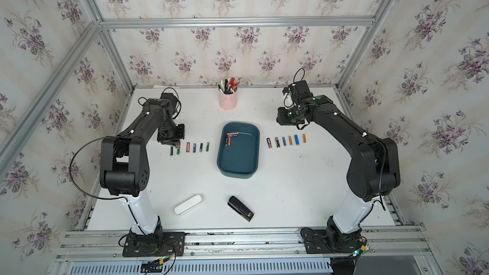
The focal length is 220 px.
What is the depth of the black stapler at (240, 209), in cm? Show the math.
True size: about 10.4 cm
Opposite edges: (228, 199), (251, 219)
Size in pixels = sqrt((251 - 228)^2 + (219 - 199)^2) = 30 px
Distance = focal length * true size / size in pixels = 220 * 10.4 / 30 = 76.3 cm
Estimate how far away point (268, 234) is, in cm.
77.8
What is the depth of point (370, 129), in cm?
105.1
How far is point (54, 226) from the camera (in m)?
0.726
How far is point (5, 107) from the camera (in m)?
0.576
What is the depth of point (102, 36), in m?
0.986
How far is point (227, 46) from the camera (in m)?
1.086
